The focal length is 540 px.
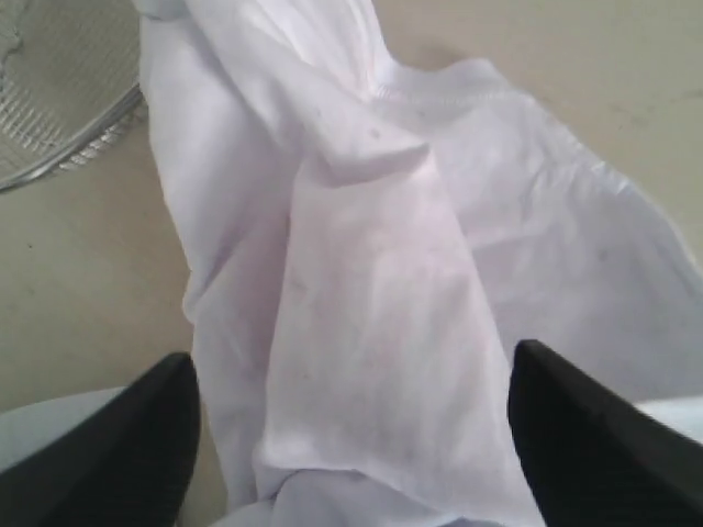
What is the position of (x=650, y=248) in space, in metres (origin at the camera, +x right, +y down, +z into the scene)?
(0.124, 0.003, 0.225)

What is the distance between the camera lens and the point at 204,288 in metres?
0.252

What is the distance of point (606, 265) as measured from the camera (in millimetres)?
228

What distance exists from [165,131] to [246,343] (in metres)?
0.099

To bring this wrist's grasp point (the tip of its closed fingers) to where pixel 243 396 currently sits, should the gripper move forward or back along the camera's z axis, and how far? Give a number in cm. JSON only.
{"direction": "forward", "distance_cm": 12.2}

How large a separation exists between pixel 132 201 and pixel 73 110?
0.074 metres

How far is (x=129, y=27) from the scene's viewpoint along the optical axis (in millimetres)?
320

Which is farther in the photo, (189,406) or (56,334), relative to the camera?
(56,334)

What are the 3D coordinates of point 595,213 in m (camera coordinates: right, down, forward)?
(0.105, -0.012, 0.234)

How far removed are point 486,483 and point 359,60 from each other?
0.184 metres

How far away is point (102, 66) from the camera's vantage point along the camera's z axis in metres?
0.319

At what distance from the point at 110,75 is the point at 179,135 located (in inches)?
4.67

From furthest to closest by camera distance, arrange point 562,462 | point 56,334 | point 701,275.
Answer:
point 56,334 → point 701,275 → point 562,462

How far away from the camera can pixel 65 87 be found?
1.056 ft

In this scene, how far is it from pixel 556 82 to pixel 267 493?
8.68 inches

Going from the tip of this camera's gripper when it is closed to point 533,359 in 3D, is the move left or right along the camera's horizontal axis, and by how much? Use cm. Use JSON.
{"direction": "right", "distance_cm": 3.5}

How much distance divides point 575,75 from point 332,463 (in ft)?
0.653

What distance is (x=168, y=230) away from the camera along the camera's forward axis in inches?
11.14

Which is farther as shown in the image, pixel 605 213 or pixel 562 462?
pixel 605 213

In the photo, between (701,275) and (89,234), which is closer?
(701,275)

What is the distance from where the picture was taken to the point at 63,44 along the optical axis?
0.330 metres

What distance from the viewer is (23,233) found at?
12.03 inches

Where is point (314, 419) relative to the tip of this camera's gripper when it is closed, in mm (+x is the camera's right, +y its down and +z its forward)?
(-13, 37, 89)

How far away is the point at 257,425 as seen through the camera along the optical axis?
0.239 m

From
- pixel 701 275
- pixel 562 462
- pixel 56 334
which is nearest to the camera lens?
pixel 562 462

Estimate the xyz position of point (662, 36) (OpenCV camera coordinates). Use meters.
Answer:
(0.140, -0.092, 0.244)

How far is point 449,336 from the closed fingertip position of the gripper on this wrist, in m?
0.096
